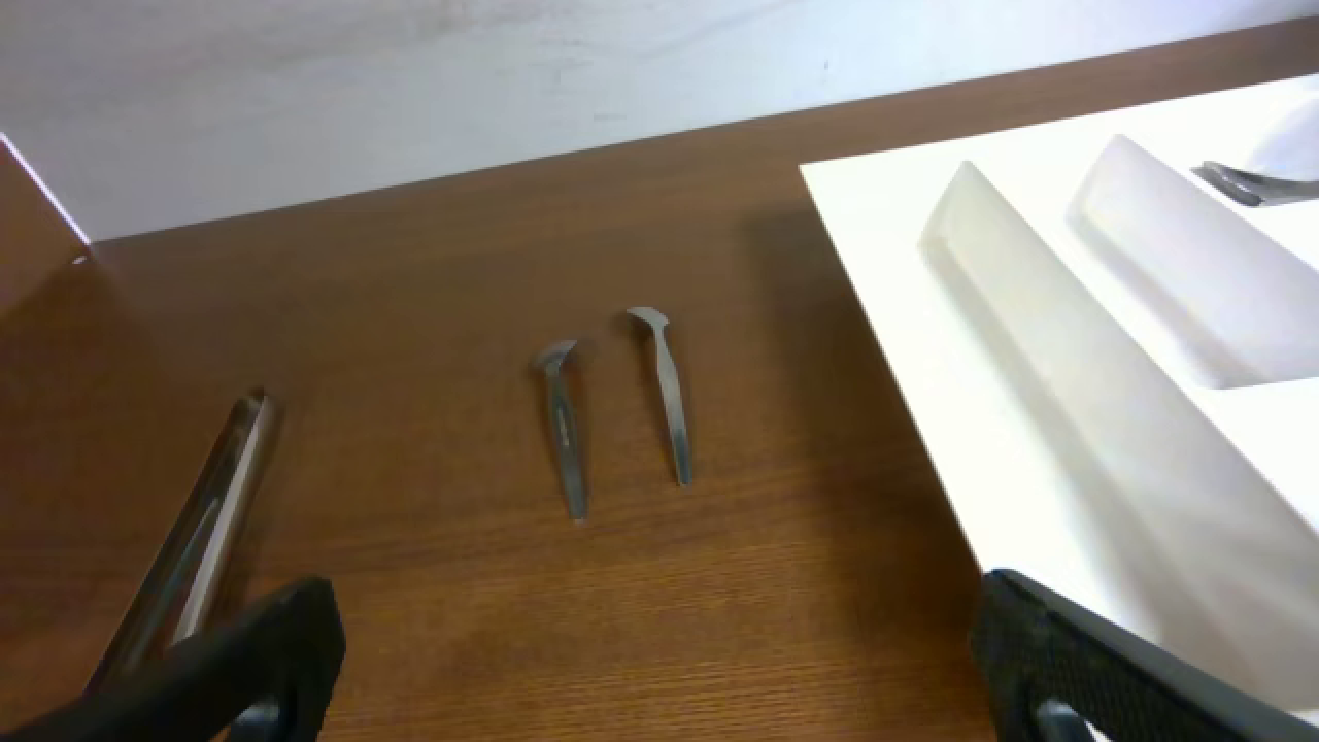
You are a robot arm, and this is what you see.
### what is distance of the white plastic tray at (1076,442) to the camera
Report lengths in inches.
~11.0 in

